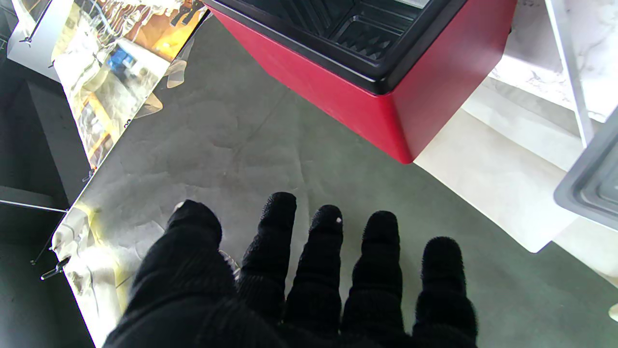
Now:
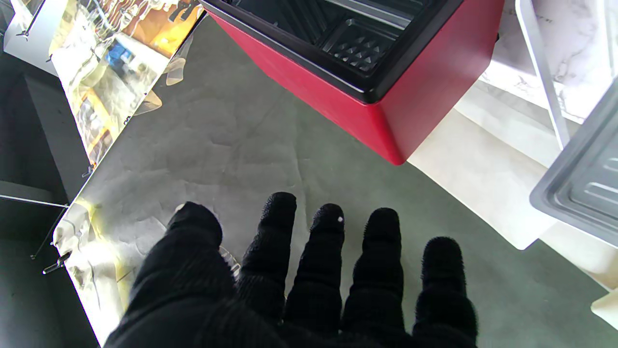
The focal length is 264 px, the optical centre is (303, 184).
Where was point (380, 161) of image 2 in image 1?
[385, 162]
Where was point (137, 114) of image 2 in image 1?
[137, 117]
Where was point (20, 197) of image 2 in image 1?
[20, 202]
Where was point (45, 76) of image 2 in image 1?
[47, 81]
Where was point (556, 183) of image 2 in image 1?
[582, 179]
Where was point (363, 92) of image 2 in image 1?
[374, 81]
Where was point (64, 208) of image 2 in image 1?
[64, 212]
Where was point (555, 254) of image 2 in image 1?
[570, 257]
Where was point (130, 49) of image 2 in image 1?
[132, 54]
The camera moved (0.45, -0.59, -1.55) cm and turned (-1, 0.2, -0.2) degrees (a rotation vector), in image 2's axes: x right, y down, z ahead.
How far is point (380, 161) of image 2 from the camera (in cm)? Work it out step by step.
In image 1: (385, 162)
Lens distortion: small
Without the rotation = (385, 162) rotated by (1, -0.2, 0.2) degrees = (384, 158)
Disparity in x = 384 - 380 = 4 px, too small to triangulate
Estimated depth ≈ 63.1 cm
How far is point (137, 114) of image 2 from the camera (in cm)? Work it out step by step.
In image 1: (137, 117)
Lens distortion: small
Without the rotation = (137, 117) rotated by (1, -0.2, 0.2) degrees = (135, 111)
Disparity in y = 111 - 114 = -3 px, too small to triangulate
Estimated depth ≈ 92.1 cm
